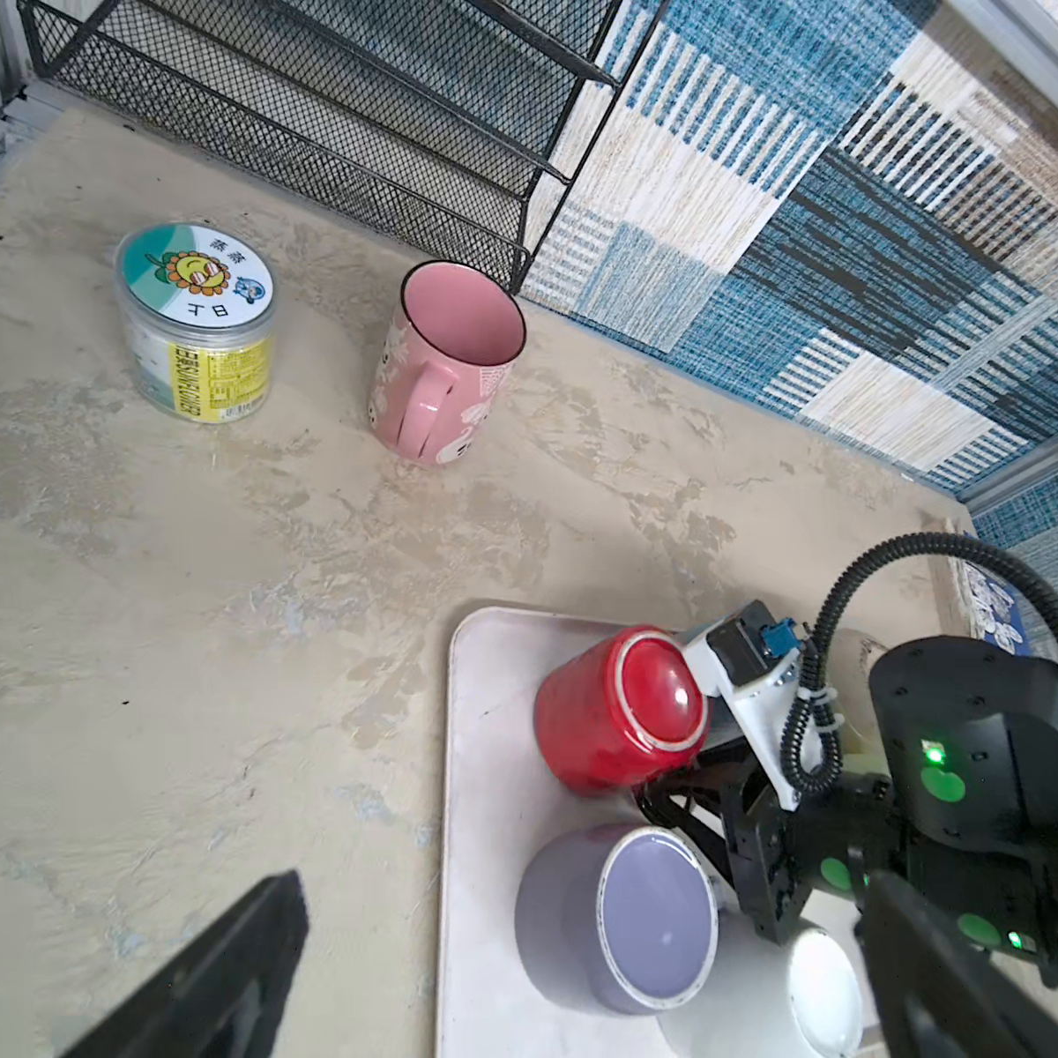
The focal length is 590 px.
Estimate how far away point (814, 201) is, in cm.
57.1
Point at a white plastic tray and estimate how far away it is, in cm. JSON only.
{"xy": [513, 806], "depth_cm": 37.5}
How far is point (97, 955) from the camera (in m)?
0.264
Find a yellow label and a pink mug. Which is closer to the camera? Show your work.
Yellow label: pixel (219, 380), depth ≈ 37.0 cm
Pink mug: pixel (460, 332), depth ≈ 44.8 cm
Comparison: 37.0 < 44.8
Answer: yellow label
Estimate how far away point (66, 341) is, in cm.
38.0
